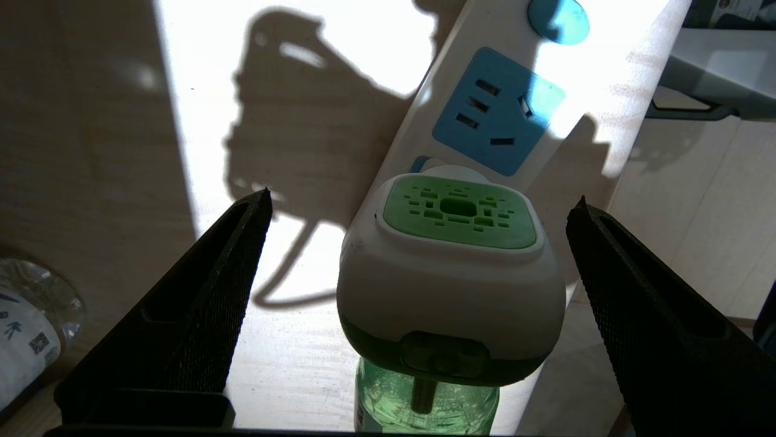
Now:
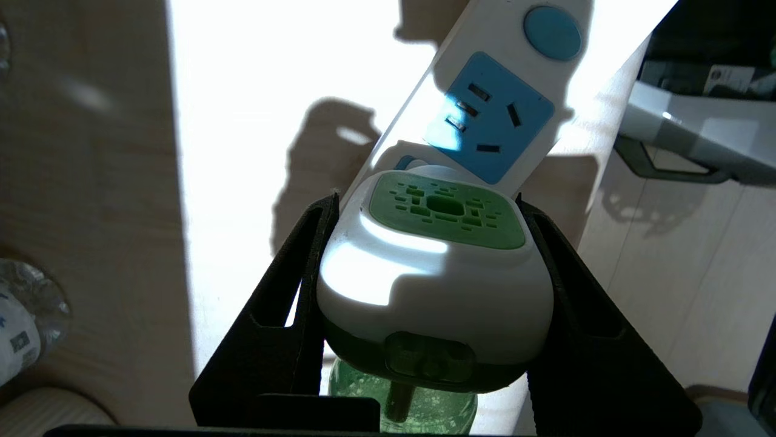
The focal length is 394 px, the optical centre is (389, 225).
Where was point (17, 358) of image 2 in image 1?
[39, 359]
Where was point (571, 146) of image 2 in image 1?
[609, 115]
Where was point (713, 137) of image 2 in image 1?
[718, 72]
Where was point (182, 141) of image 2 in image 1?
[183, 127]
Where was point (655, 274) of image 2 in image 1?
[649, 212]
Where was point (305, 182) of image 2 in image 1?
[322, 165]
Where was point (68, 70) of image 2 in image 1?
[42, 53]
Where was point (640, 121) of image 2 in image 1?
hidden
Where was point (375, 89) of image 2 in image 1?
[396, 62]
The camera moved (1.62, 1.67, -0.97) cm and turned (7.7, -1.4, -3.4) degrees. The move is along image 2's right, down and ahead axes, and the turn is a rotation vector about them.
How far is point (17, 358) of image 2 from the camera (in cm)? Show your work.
In image 1: (39, 359)
Lens distortion: small
Without the rotation = (39, 359) rotated by (-7.7, 1.4, 3.4) degrees = (29, 395)
Parallax in y = 395 - 358 = 37 px
Pixels from centre = 395 - 225 = 170 px
Depth = (focal length * move down - pixels from centre * move ahead) / parallax = (394 * 1.67 - 170 * (-0.97)) / 37 = (657.98 - (-164.9)) / 37 = 822.88 / 37 = 22.2 cm
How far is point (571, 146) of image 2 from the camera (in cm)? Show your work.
In image 1: (609, 115)
Lens distortion: small
Without the rotation = (609, 115) rotated by (-7.7, 1.4, 3.4) degrees = (620, 182)
Parallax in x = 620 - 571 = 49 px
Pixels from centre = 620 - 389 = 231 px
Depth = (focal length * move right - pixels from centre * move ahead) / parallax = (394 * 1.62 - 231 * (-0.97)) / 49 = (638.28 - (-224.07)) / 49 = 862.35 / 49 = 17.6 cm
